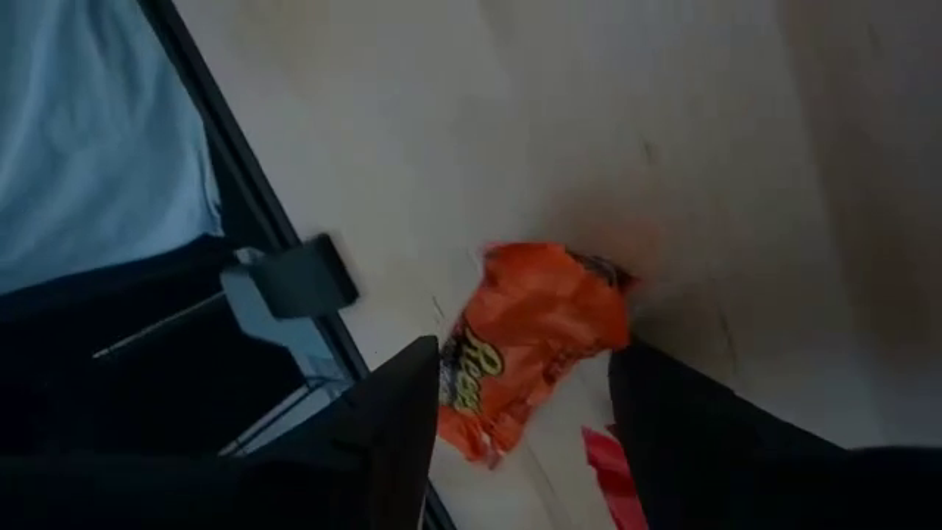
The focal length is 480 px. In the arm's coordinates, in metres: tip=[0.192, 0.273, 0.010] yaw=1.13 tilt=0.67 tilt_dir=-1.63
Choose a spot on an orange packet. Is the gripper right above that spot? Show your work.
Orange packet: pixel (533, 342)
Where the gripper would land: (546, 325)
Offset right in the image ≈ 0.007 m, ignoring height (the point only appears left of the landing spot because of the viewpoint)
Offset up in the image ≈ 0.012 m, ignoring height (the point only appears below the landing spot because of the viewpoint)
Image right, in the arm's axes = (cos(yaw), sin(yaw)) = (cos(1.13), sin(1.13)) = (0.427, 0.904)
Image up, in the arm's axes = (-sin(yaw), cos(yaw)) = (-0.904, 0.427)
Move = offset right * image right + offset up * image up = 0.007 * (0.427, 0.904) + 0.012 * (-0.904, 0.427) = (-0.008, 0.011) m
New position = tip + move = (0.192, 0.273) + (-0.008, 0.011) = (0.184, 0.284) m
Length of the move = sqrt((-0.008)^2 + 0.011^2) = 0.014 m
Lined up (within 0.02 m)? 0.014 < 0.02, so yes
